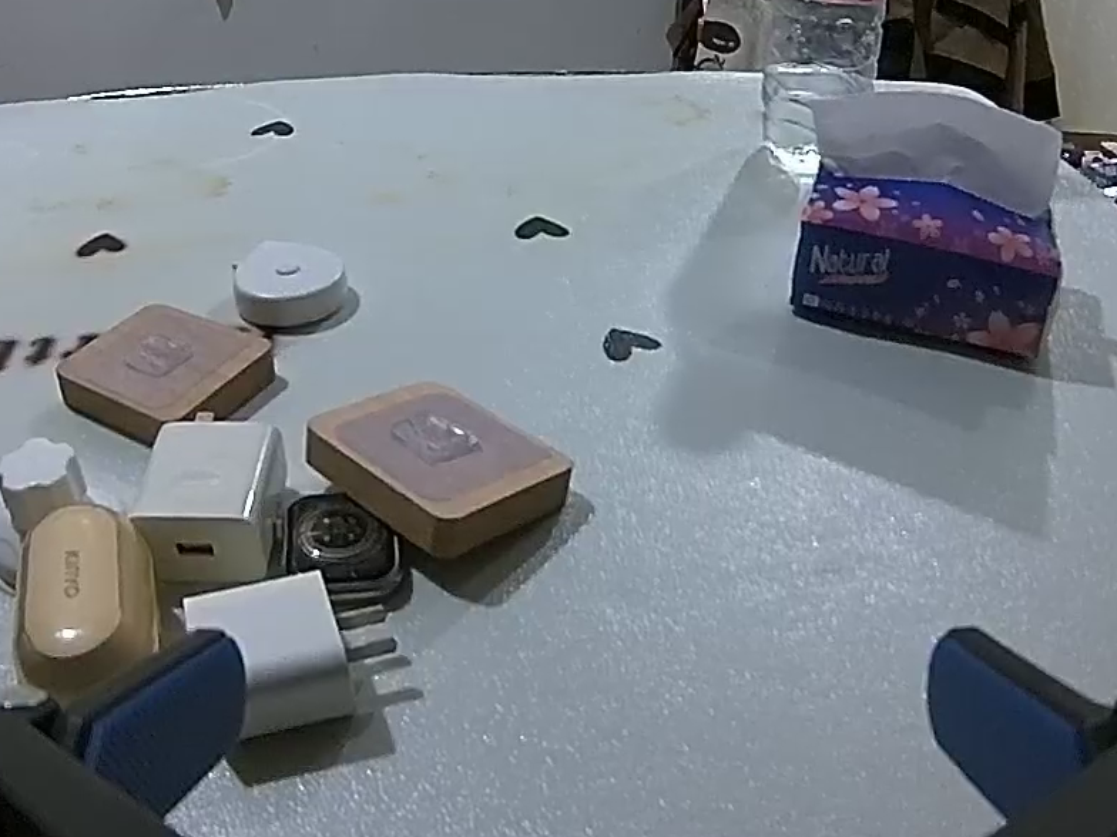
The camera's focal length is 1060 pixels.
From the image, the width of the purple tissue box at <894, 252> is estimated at 6.5 centimeters.
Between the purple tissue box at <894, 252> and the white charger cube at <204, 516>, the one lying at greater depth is the purple tissue box.
